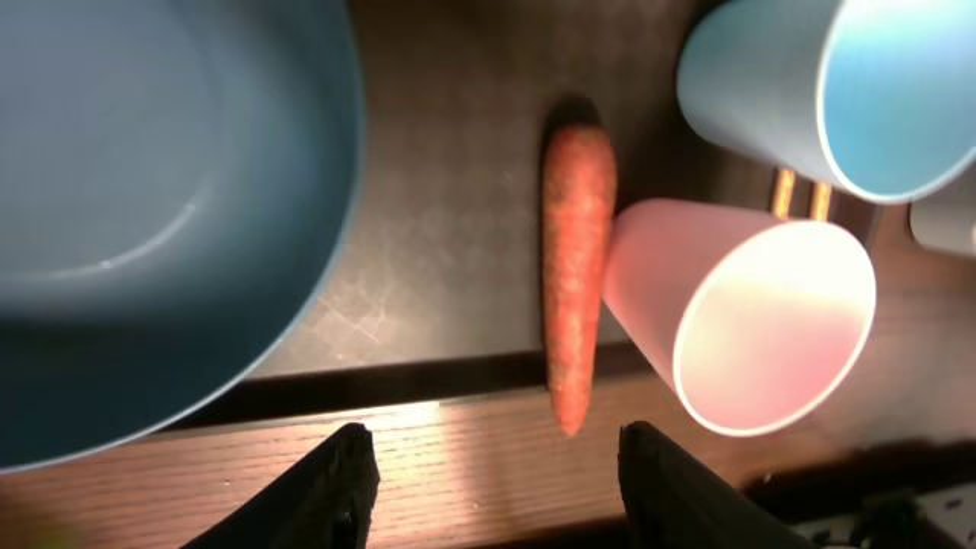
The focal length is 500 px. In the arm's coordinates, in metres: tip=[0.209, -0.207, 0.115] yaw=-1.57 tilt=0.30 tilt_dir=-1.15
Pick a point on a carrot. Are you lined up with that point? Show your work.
Carrot: pixel (577, 168)
Where the gripper would land: (408, 260)
Gap right in the image ≈ 0.061 m
Gap up in the image ≈ 0.041 m
Image right, in the arm's axes = (cos(yaw), sin(yaw)) = (cos(-1.57), sin(-1.57)) = (0.001, -1.000)
Image up, in the arm's axes = (-sin(yaw), cos(yaw)) = (1.000, 0.001)
Move = gap right · image right + gap up · image up = 0.061 · (0.001, -1.000) + 0.041 · (1.000, 0.001) = (0.041, -0.061) m
Goal = tip + move = (0.209, -0.207) + (0.041, -0.061) = (0.250, -0.268) m
Distance to move = √(0.041² + (-0.061)²) = 0.073 m
Lined up (within 0.02 m)? 0.073 ≥ 0.02, so no
